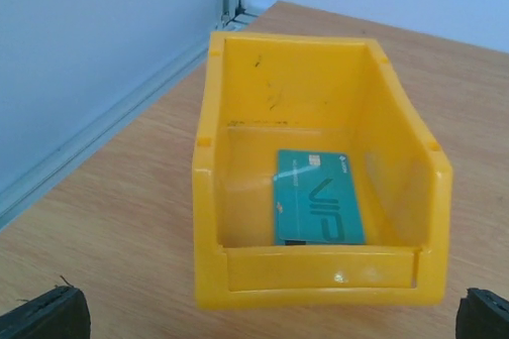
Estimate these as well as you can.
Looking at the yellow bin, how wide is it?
roughly 12.1 centimeters

